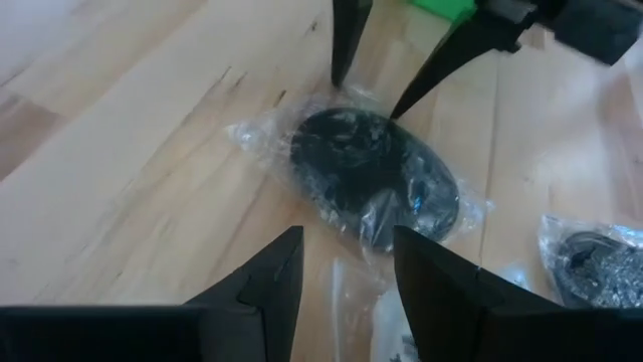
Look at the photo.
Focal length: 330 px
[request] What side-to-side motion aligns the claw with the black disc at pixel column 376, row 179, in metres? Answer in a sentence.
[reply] With respect to the gripper tips, the lateral displacement of the black disc at pixel column 376, row 179 is 0.018 m right.
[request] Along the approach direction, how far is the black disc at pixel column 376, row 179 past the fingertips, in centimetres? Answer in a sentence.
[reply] Moving straight along its axis, the tool tip reaches the level of the black disc at pixel column 376, row 179 after 7.0 cm.
